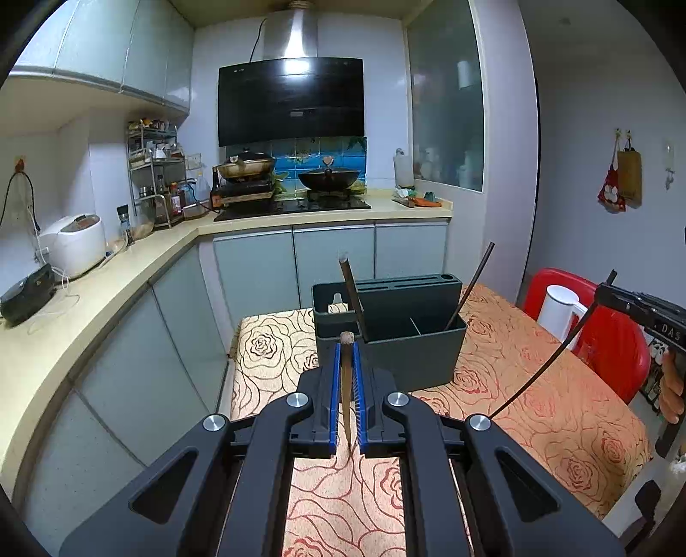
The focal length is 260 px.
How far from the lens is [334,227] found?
44.81 inches

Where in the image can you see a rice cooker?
(75, 244)

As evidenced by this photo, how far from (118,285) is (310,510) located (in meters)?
0.67

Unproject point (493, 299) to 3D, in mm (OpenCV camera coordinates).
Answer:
(403, 40, 623)

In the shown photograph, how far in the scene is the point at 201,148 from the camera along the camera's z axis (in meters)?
1.32

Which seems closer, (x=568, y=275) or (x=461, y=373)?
(x=461, y=373)

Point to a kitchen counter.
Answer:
(85, 308)

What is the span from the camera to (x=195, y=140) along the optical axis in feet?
4.22

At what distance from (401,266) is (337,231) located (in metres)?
0.37

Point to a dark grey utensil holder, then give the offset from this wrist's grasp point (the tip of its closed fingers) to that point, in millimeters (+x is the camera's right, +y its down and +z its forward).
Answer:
[411, 347], offset (91, 49, 204)

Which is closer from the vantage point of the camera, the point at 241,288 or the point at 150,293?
the point at 150,293

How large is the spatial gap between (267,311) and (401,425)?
1263mm

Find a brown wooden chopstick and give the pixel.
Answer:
[346, 399]

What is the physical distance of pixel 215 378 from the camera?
3.630 feet

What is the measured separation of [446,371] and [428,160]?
4.399 feet

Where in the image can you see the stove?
(292, 201)

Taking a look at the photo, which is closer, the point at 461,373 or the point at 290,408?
the point at 290,408

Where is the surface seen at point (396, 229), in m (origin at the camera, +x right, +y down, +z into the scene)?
(0.251, -0.254, 1.184)

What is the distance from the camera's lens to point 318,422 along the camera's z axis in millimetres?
68

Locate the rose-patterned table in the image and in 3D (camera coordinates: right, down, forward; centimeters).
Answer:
(536, 407), at (31.3, 19.9, 30.7)

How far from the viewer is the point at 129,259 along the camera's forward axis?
70.1cm

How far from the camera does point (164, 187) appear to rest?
1.10 m

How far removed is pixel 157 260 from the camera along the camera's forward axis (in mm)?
678
